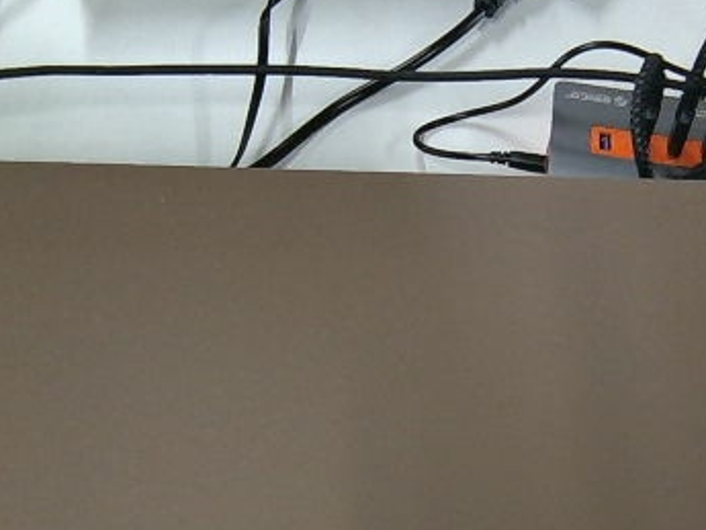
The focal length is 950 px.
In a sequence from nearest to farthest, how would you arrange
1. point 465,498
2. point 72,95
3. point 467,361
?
point 465,498
point 467,361
point 72,95

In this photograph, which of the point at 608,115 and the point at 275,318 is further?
the point at 608,115

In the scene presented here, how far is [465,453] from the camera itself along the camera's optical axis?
0.978 feet

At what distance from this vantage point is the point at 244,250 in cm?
33.9

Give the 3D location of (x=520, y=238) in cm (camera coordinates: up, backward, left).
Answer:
(1.0, -33.9, -6.0)

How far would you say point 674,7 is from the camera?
478 millimetres

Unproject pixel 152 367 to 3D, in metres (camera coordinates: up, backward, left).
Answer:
(-0.034, -0.318, 0.065)

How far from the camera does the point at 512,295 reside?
0.327m

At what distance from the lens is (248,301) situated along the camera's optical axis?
329 mm

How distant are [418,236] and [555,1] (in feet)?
0.672

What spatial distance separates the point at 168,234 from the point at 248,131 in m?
0.106

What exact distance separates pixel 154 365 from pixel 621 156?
0.218 metres

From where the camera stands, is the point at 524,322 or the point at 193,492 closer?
the point at 193,492

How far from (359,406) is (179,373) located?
6.0 cm

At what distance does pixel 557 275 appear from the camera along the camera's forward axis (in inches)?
13.02

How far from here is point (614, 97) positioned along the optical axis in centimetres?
42.9

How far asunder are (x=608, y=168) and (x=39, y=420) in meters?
0.246

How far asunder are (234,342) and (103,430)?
0.161 ft

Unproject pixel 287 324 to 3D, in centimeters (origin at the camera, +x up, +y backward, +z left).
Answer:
(-2.0, -32.4, 2.2)

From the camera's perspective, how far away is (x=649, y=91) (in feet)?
1.206

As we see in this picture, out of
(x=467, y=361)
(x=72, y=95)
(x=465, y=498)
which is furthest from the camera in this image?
(x=72, y=95)

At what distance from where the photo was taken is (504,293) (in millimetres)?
328

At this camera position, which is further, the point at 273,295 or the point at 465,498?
the point at 273,295
